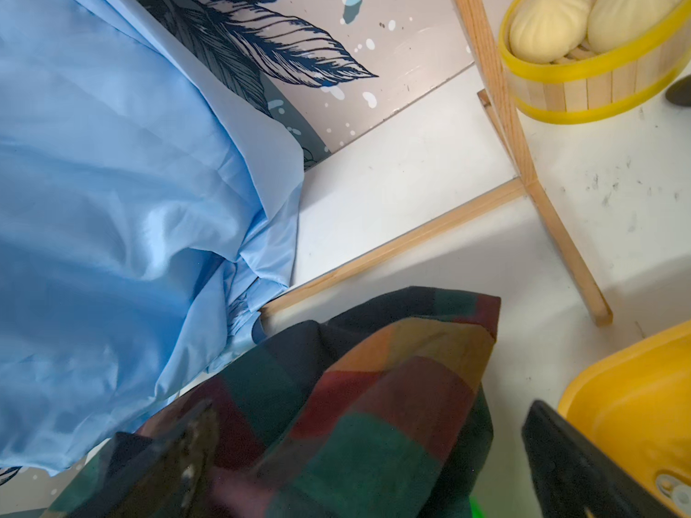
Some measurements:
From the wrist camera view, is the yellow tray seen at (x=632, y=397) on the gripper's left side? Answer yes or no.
no
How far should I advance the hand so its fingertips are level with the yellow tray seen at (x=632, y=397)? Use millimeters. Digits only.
81
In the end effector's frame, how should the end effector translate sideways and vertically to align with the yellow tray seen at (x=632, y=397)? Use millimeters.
right 177 / down 94
